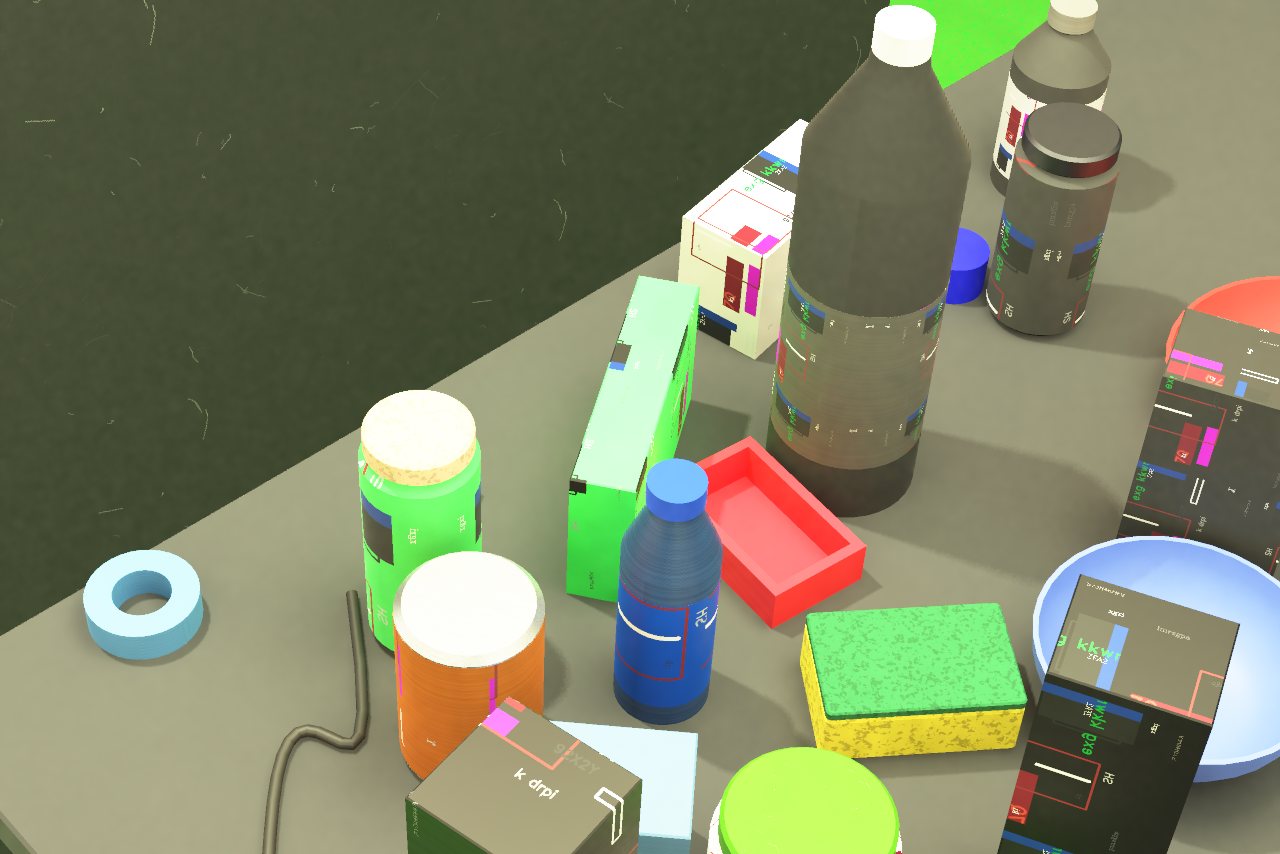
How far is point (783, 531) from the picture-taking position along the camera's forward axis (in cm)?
127.6

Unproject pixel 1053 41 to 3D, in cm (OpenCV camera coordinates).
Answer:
(26.3, -24.5, 142.6)

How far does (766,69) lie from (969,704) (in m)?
0.955

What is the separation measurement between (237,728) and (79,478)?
53.6 cm

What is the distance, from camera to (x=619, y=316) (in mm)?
1404

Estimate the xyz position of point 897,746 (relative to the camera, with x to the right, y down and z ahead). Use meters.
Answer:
(0.134, 0.166, 1.164)

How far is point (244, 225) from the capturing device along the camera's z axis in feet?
5.319

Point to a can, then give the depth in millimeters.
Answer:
[463, 650], 1068 millimeters

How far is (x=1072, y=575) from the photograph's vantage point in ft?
3.963

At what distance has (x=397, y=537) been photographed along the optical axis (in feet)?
3.712

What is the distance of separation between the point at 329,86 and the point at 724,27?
431 mm

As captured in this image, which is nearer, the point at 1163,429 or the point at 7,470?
the point at 1163,429

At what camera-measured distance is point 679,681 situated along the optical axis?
115.5 centimetres

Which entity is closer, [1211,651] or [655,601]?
[1211,651]

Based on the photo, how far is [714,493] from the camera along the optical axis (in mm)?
1295

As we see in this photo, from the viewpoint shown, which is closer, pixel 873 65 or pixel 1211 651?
pixel 1211 651

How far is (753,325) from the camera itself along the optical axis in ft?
4.471

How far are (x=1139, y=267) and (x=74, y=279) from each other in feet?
2.346
